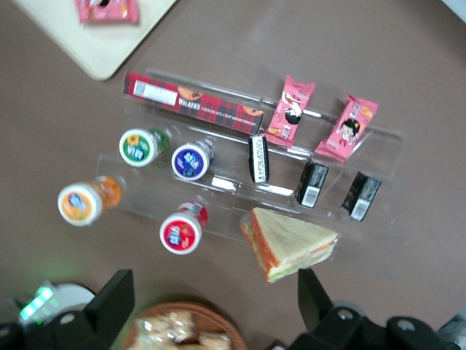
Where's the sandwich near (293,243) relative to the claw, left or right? I'm going with right.
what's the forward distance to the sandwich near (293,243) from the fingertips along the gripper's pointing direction Roughly 21.9 centimetres ahead of the tips.
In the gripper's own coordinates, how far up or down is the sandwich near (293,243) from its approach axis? Shift 6.8 centimetres down.
